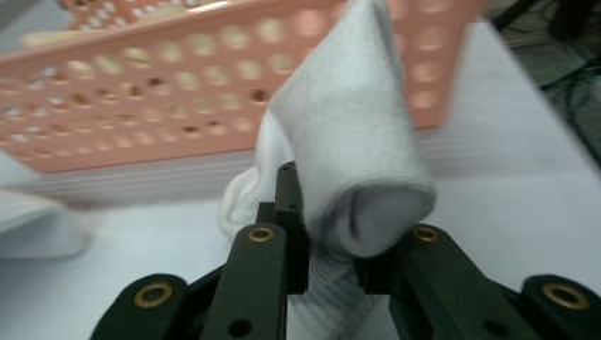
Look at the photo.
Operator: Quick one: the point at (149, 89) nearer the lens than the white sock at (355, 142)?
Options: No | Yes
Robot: No
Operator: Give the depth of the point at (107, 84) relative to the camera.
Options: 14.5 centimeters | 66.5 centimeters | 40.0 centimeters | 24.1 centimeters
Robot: 14.5 centimeters
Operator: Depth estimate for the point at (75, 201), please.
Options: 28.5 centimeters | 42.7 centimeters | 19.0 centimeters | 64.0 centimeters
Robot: 19.0 centimeters
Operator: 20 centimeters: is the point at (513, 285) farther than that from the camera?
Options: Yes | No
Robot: No
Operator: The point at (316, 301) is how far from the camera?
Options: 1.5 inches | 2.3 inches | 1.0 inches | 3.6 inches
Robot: 3.6 inches
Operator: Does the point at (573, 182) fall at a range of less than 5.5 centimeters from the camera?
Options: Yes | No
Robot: No
